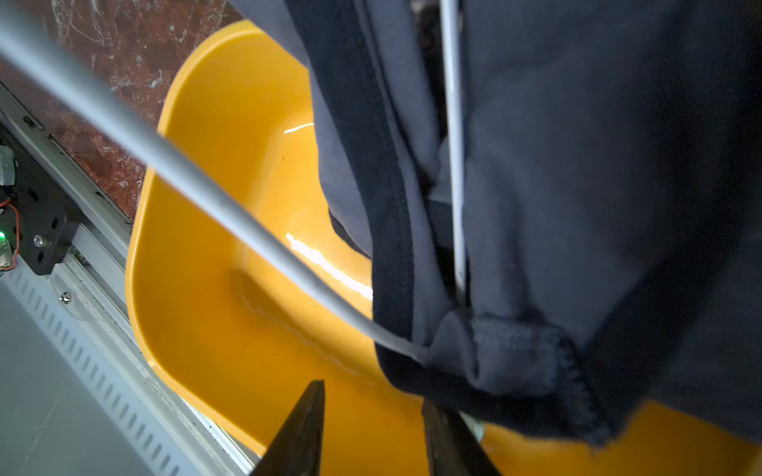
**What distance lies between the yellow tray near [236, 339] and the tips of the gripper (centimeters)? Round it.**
10 centimeters

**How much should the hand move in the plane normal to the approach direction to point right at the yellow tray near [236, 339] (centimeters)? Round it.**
8 centimeters to the left, then 3 centimeters down

